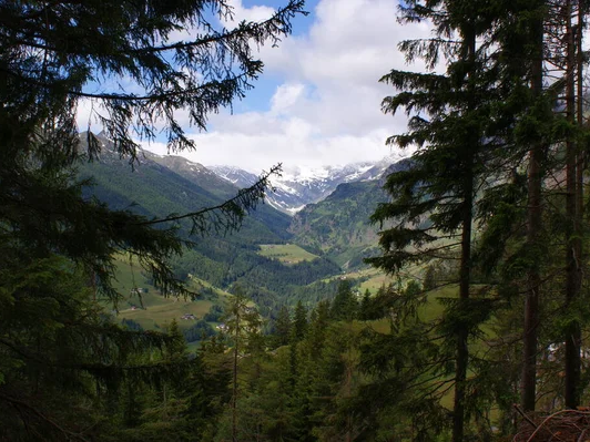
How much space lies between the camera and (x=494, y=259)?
22.6 feet

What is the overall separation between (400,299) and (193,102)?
591 cm

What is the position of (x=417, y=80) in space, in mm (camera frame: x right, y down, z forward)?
(2684, -3086, 8284)

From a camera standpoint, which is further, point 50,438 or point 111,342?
point 111,342

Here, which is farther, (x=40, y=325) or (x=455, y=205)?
(x=455, y=205)

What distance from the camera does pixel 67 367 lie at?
4878mm

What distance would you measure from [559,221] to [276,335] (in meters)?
42.4

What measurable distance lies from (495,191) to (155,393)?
16511 mm

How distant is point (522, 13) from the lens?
21.0 ft

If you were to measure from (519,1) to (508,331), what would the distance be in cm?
1258

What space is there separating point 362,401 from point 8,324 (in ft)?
21.8

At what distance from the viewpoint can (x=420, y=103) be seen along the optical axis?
8300 mm

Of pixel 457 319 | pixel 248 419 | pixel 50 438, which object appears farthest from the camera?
pixel 248 419

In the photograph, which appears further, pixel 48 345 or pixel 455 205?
pixel 455 205

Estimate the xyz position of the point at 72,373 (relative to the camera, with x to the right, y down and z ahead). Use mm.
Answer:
(-2974, 2047, 4995)

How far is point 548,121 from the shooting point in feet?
19.7

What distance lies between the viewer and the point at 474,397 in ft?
22.0

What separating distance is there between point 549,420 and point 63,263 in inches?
200

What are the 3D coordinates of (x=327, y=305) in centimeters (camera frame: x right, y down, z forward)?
(420, 1085, 4846)

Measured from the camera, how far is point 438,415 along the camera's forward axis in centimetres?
735

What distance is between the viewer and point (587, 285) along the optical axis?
7.42 metres

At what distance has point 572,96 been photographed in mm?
6709

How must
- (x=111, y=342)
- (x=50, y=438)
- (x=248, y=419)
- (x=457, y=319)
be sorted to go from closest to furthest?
(x=50, y=438), (x=111, y=342), (x=457, y=319), (x=248, y=419)
